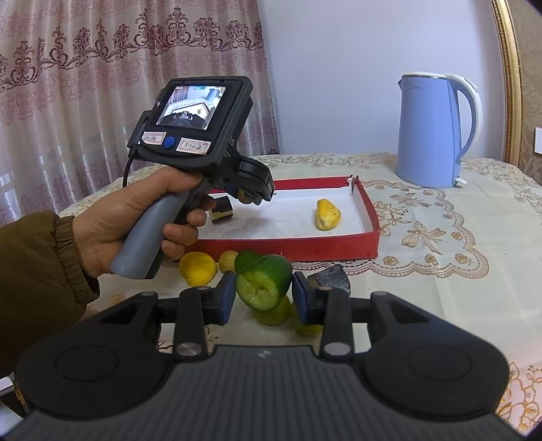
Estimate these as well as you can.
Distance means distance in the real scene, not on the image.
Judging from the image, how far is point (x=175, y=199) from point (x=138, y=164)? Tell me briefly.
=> approx 101.6 centimeters
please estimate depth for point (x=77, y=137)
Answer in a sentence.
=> That's 78.9 centimeters.
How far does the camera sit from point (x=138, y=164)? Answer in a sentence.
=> It's roughly 105.3 centimeters from the lens.
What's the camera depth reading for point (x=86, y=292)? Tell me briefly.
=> 17.1 centimeters from the camera.
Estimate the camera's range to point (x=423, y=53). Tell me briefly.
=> About 77.7 centimeters from the camera.
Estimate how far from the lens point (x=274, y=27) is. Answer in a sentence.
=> I'd say 116.4 centimeters.
